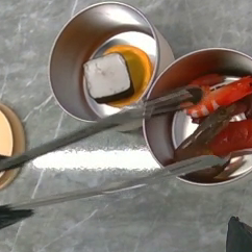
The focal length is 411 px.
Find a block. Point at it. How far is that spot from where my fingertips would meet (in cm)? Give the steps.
Where the fingertips would meet: at (106, 229), depth ≈ 14.9 cm
Block: at (106, 78), depth ≈ 39.3 cm
Forward = object depth − fingertip depth = 39.3 − 14.9 = 24.4 cm
Right of the fingertips ≈ -0.9 cm
Down from the fingertips ≈ -11.4 cm
Straight-line distance = √(forward² + right² + down²) = √(24.4² + (-0.9)² + (-11.4)²) = 26.9 cm
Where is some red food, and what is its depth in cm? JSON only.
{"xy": [238, 138], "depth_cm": 35.6}
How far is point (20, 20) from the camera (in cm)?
50.6
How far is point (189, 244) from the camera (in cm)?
40.4
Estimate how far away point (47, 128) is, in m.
0.481
